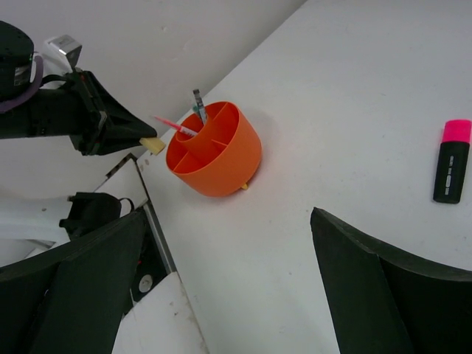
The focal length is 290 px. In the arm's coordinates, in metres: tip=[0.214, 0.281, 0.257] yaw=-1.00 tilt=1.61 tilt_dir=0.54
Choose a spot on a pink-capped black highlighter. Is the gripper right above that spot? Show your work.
Pink-capped black highlighter: at (456, 136)
Spot straight below the gripper: (348, 328)
Offset right in the image ≈ 0.175 m
Offset up in the image ≈ 0.168 m
Image right, in the arm's axes = (cos(yaw), sin(yaw)) = (cos(-1.00), sin(-1.00)) = (0.540, -0.841)
Image up, in the arm's axes = (-sin(yaw), cos(yaw)) = (0.841, 0.540)
Move = offset right * image right + offset up * image up = 0.175 * (0.540, -0.841) + 0.168 * (0.841, 0.540) = (0.236, -0.056) m
Target = tip + move = (0.214, 0.281) + (0.236, -0.056) = (0.450, 0.225) m
Distance to move = sqrt(0.236^2 + (-0.056)^2) = 0.243 m
Lined up (within 0.02 m)? 0.243 >= 0.02, so no
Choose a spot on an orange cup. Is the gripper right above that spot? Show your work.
Orange cup: at (217, 160)
Spot straight below the gripper: (348, 328)
Offset right in the image ≈ -0.102 m
Offset up in the image ≈ 0.213 m
Image right, in the arm's axes = (cos(yaw), sin(yaw)) = (cos(-1.00), sin(-1.00)) = (0.540, -0.841)
Image up, in the arm's axes = (-sin(yaw), cos(yaw)) = (0.841, 0.540)
Move = offset right * image right + offset up * image up = -0.102 * (0.540, -0.841) + 0.213 * (0.841, 0.540) = (0.124, 0.201) m
Target = tip + move = (0.214, 0.281) + (0.124, 0.201) = (0.338, 0.482) m
Distance to move = sqrt(0.124^2 + 0.201^2) = 0.236 m
Lined up (within 0.02 m)? 0.236 >= 0.02, so no
